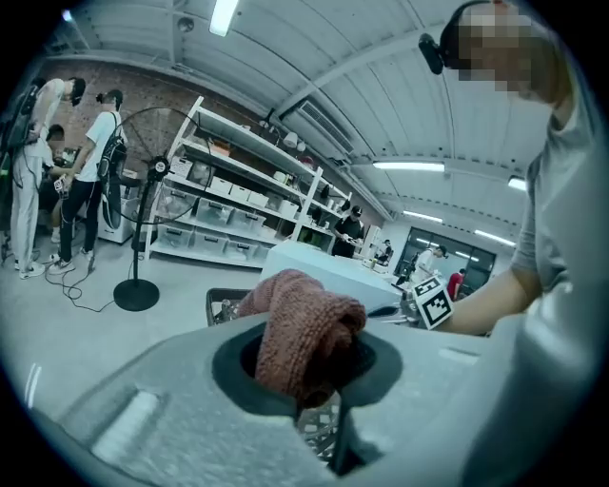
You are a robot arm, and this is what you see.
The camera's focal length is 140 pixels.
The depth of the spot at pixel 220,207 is 1.57m.
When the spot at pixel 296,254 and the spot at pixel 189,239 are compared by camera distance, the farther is the spot at pixel 189,239.
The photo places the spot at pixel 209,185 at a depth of 1.49m.
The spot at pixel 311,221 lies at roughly 2.61m from the camera.
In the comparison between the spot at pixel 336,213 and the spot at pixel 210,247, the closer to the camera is the spot at pixel 210,247.
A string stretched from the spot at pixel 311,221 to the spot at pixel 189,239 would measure 1.94m.
